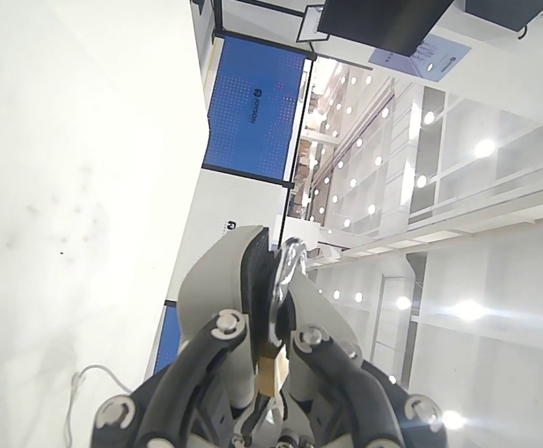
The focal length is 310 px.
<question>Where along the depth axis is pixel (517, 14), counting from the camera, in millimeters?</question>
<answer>2920 mm.</answer>
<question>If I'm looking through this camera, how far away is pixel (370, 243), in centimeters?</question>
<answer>818.2 cm.</answer>
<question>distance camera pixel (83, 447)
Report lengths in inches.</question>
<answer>13.4 in.</answer>
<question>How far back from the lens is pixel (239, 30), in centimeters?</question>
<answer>354.5 cm.</answer>
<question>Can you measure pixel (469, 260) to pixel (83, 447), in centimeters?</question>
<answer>910.2 cm.</answer>
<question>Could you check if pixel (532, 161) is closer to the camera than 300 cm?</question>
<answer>No.</answer>
